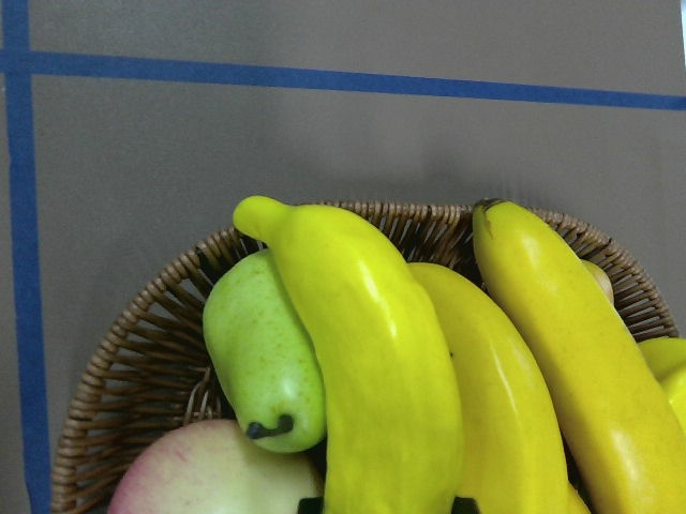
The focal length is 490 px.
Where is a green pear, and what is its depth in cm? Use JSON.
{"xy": [263, 353], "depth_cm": 15.7}
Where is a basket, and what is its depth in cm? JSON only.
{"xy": [139, 363], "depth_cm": 19.8}
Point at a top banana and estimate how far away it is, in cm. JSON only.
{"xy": [375, 353], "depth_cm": 13.6}
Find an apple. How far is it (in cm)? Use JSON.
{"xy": [204, 471], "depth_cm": 16.4}
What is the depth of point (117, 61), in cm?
22.5
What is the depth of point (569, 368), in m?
0.175
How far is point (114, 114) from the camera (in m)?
0.224
